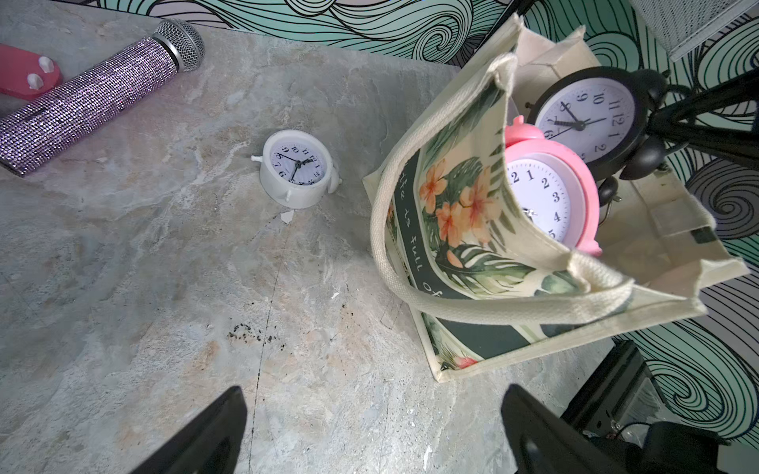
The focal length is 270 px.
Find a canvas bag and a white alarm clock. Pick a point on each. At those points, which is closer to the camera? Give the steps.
Canvas bag: pixel (510, 298), depth ≈ 18.3 cm
White alarm clock: pixel (299, 173), depth ≈ 33.1 cm
Depths: 18.3 < 33.1
Closer: canvas bag
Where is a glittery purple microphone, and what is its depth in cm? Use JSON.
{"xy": [67, 112], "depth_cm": 25.4}
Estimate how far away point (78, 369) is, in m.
0.218
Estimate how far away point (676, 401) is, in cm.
53.9
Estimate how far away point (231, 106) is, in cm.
36.4
